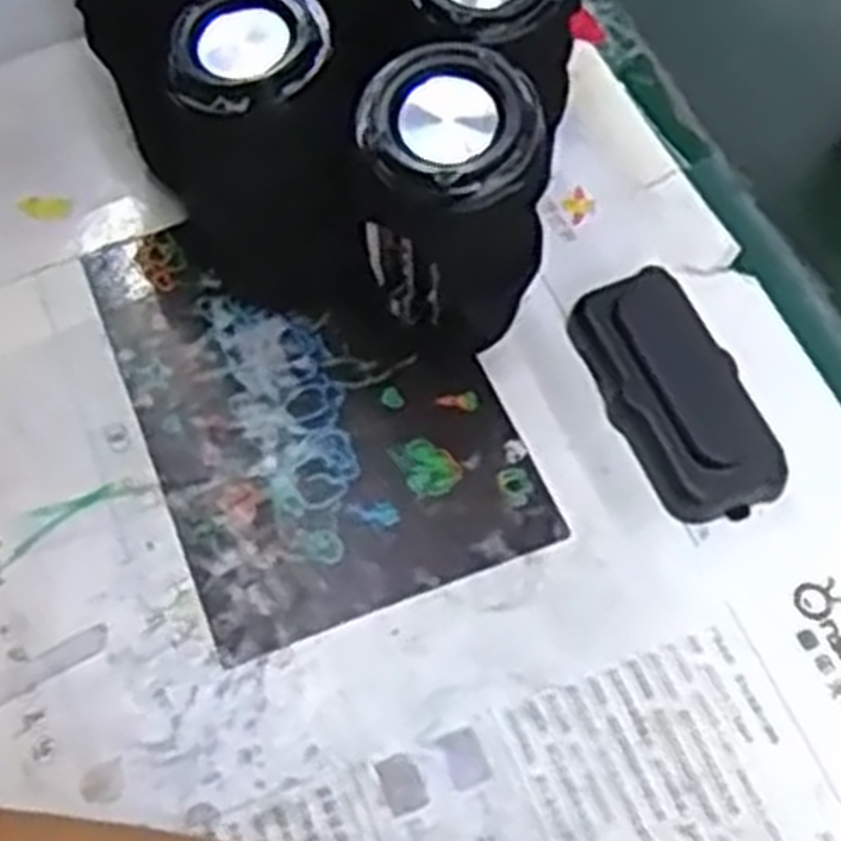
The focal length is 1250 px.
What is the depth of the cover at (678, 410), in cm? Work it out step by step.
Edge pixels: (611, 284), (742, 519)
Real size ≈ 11.1 cm
Apparent size = sqrt((742 - 611)^2 + (519 - 284)^2) = 269 px
Depth = focal length * real size / apparent size = 1250 * 11.1 / 269 = 51.6 cm
